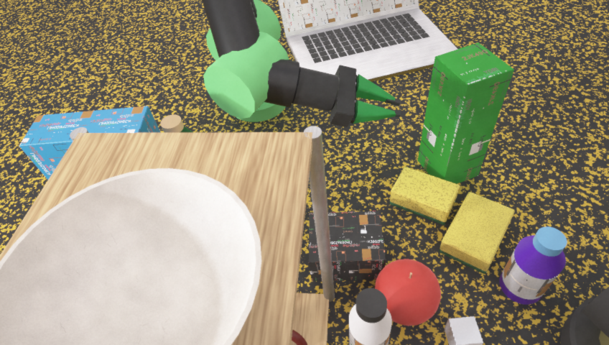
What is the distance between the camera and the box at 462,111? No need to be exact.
~53cm

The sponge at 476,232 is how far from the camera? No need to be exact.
~56cm

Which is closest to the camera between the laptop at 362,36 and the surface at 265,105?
The surface at 265,105

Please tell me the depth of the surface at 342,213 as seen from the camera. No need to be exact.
~58cm

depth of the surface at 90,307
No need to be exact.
~24cm

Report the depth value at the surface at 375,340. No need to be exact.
~42cm

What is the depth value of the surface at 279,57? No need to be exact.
~60cm

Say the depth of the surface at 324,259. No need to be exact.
~47cm

